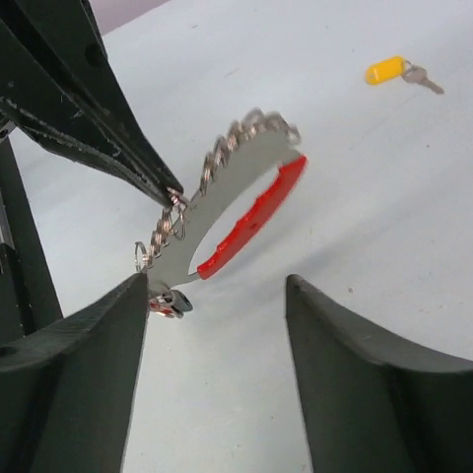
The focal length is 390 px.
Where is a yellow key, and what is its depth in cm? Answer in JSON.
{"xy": [392, 68], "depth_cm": 44.2}
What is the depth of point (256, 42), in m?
0.538
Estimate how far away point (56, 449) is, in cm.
7.1
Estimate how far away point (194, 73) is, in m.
0.533
